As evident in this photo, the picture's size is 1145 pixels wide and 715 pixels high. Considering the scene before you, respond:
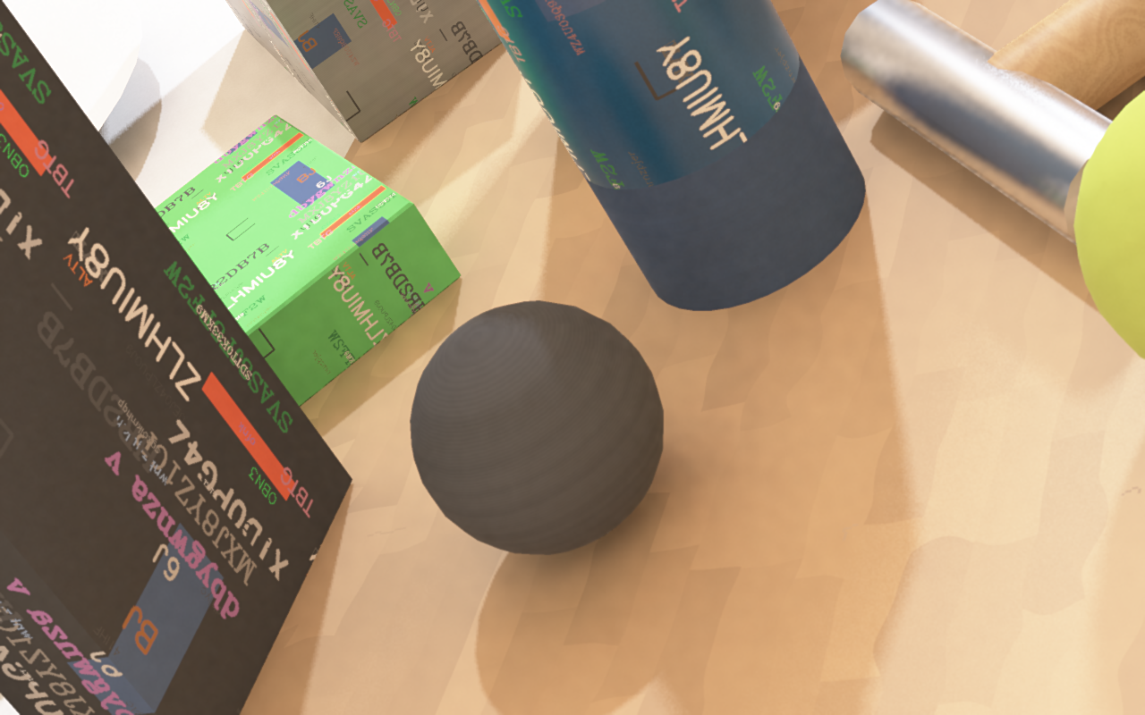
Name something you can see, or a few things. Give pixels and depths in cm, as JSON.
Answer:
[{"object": "ball", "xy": [537, 427], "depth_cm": 55.3}]

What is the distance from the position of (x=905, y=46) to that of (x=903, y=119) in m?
0.018

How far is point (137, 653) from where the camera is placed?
57.7 centimetres

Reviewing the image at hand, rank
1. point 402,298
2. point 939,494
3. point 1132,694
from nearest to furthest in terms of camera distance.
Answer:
point 1132,694
point 939,494
point 402,298

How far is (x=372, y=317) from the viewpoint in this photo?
2.283 feet

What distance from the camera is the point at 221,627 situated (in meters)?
0.603

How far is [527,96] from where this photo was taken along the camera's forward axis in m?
0.765

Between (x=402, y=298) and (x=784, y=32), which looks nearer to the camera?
(x=784, y=32)

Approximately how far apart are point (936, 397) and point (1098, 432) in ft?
0.147

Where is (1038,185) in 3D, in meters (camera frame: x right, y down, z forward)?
(0.103, -0.038, 0.574)

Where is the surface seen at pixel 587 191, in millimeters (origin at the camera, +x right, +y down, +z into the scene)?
(4, -45, 707)

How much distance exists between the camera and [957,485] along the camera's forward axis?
0.544 meters

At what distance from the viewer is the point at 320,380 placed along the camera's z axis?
0.695 meters

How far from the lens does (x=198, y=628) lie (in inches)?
23.46

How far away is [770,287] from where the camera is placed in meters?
0.628

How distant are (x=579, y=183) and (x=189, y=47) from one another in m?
0.251

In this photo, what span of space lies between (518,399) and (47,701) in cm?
13.2
